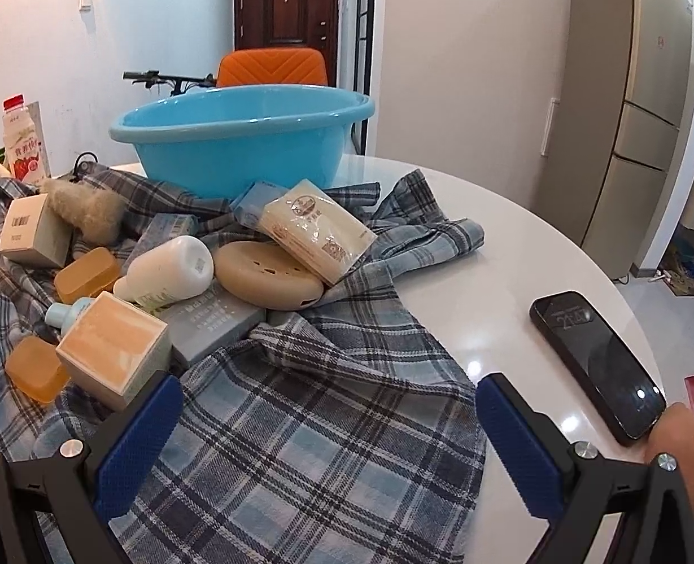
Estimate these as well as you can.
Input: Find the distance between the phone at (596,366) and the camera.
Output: I'd say 8.2 in.
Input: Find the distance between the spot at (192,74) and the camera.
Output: I'd say 83.6 in.
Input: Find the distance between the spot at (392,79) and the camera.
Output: I'd say 53.3 in.
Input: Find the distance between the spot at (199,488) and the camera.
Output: I'd say 5.6 in.
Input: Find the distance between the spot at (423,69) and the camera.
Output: I'd say 52.0 in.
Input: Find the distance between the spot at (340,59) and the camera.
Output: I'd say 133.6 in.
